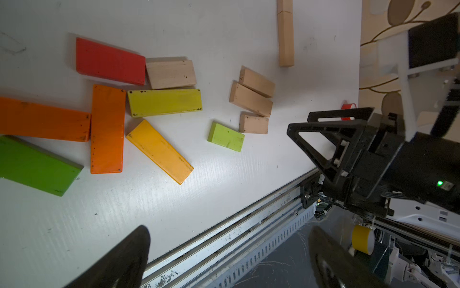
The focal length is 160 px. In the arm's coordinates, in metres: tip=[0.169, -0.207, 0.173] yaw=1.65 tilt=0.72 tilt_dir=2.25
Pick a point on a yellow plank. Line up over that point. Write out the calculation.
Yellow plank: at (144, 136)
Going straight down, the gripper lands at: (163, 174)
Offset right in the picture ~ -0.023 m
Offset up in the picture ~ 0.051 m
Picture right, in the arm's axes = (cos(yaw), sin(yaw)) = (cos(1.65), sin(1.65)) = (-0.079, 0.997)
Picture up, in the arm's axes = (-sin(yaw), cos(yaw)) = (-0.997, -0.079)
Move = offset right * picture right + offset up * picture up = -0.023 * (-0.079, 0.997) + 0.051 * (-0.997, -0.079) = (-0.049, -0.027) m
Target = tip + move = (0.169, -0.207) + (-0.049, -0.027) = (0.120, -0.234) m
Distance to move = sqrt((-0.049)**2 + (-0.027)**2) = 0.056 m
Already lined up (within 0.02 m)? 0.056 >= 0.02, so no
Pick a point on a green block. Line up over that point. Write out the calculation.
Green block: at (226, 137)
Going straight down, the gripper lands at: (163, 174)
Offset right in the picture ~ 0.092 m
Offset up in the picture ~ 0.046 m
Picture right, in the arm's axes = (cos(yaw), sin(yaw)) = (cos(1.65), sin(1.65)) = (-0.079, 0.997)
Picture up, in the arm's axes = (-sin(yaw), cos(yaw)) = (-0.997, -0.079)
Move = offset right * picture right + offset up * picture up = 0.092 * (-0.079, 0.997) + 0.046 * (-0.997, -0.079) = (-0.053, 0.088) m
Target = tip + move = (0.169, -0.207) + (-0.053, 0.088) = (0.116, -0.119) m
Distance to move = sqrt((-0.053)**2 + 0.088**2) = 0.103 m
Already lined up (within 0.02 m)? 0.103 >= 0.02, so no
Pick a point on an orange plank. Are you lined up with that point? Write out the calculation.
Orange plank: at (107, 121)
Going straight down, the gripper lands at: (163, 174)
Offset right in the picture ~ -0.058 m
Offset up in the picture ~ 0.067 m
Picture right, in the arm's axes = (cos(yaw), sin(yaw)) = (cos(1.65), sin(1.65)) = (-0.079, 0.997)
Picture up, in the arm's axes = (-sin(yaw), cos(yaw)) = (-0.997, -0.079)
Move = offset right * picture right + offset up * picture up = -0.058 * (-0.079, 0.997) + 0.067 * (-0.997, -0.079) = (-0.062, -0.063) m
Target = tip + move = (0.169, -0.207) + (-0.062, -0.063) = (0.107, -0.270) m
Distance to move = sqrt((-0.062)**2 + (-0.063)**2) = 0.088 m
Lined up (within 0.02 m)? 0.088 >= 0.02, so no
